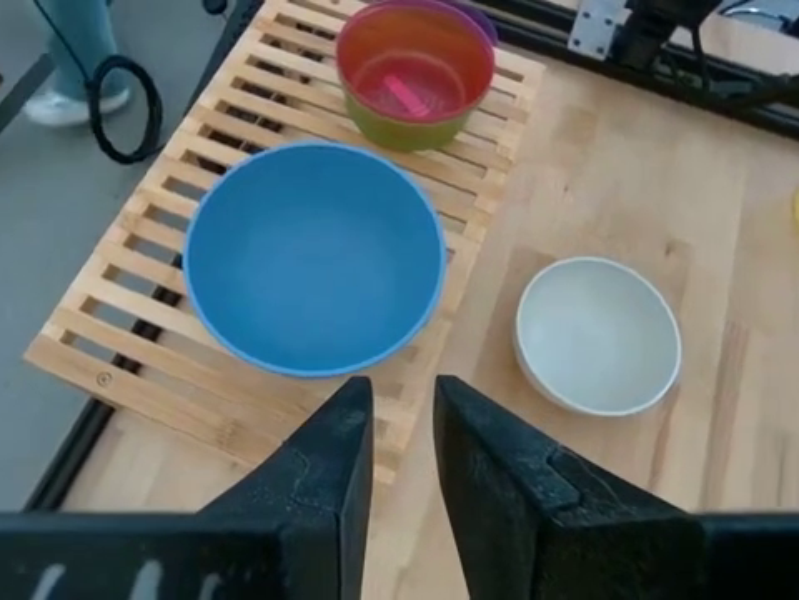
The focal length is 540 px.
Check whether the end effector's approach axis comes within 2.4 cm of the blue bowl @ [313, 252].
=> no
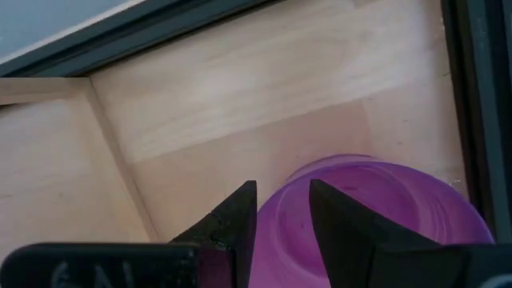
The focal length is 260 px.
Check whether the end effector's approach axis comes within 5 cm of the purple bowl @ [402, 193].
=> no
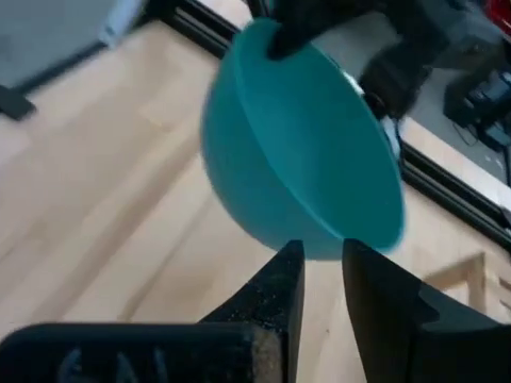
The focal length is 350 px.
Check whether the end effector's approach axis comes within 4 cm of the blue bowl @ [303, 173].
=> yes
